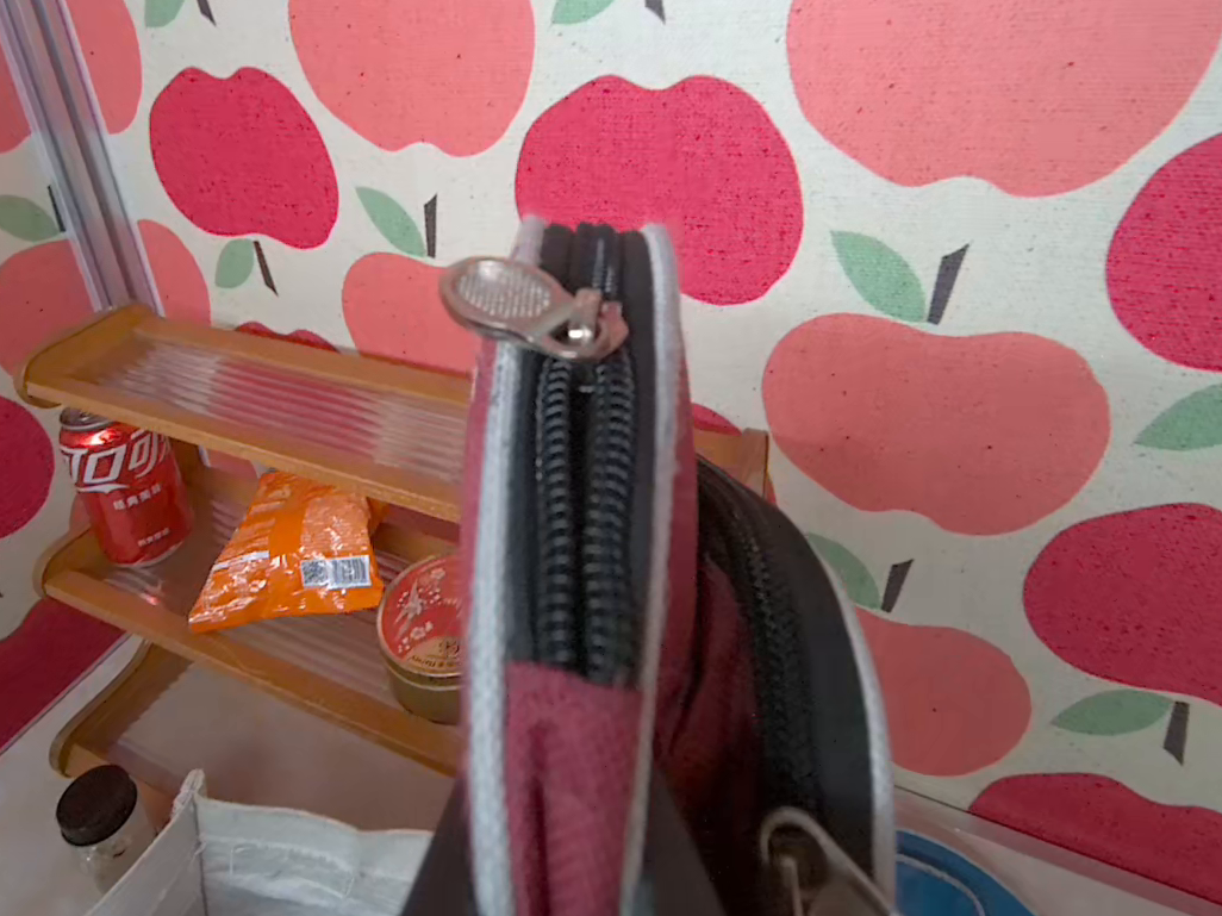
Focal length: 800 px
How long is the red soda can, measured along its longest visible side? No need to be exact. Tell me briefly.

11 cm end to end.

